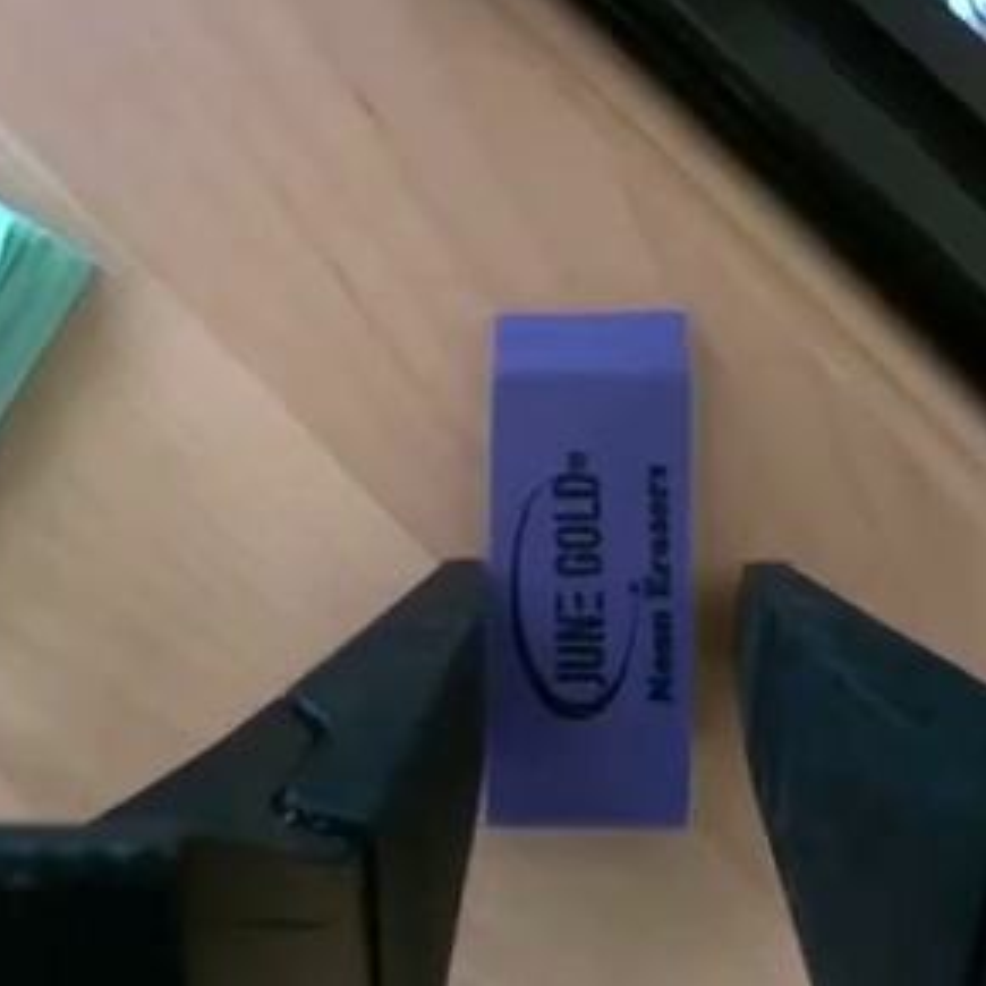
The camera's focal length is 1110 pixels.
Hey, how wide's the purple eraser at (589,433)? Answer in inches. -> The span of the purple eraser at (589,433) from edge to edge is 0.6 in.
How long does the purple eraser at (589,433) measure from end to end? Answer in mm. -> Tip to tip, the purple eraser at (589,433) measures about 42 mm.
